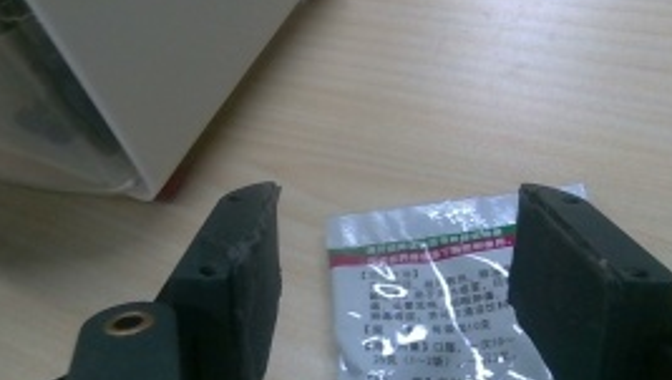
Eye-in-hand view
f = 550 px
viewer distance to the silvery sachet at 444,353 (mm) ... 127
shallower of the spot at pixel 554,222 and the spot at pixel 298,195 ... spot at pixel 554,222
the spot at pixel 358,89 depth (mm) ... 194
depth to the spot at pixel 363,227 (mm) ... 152
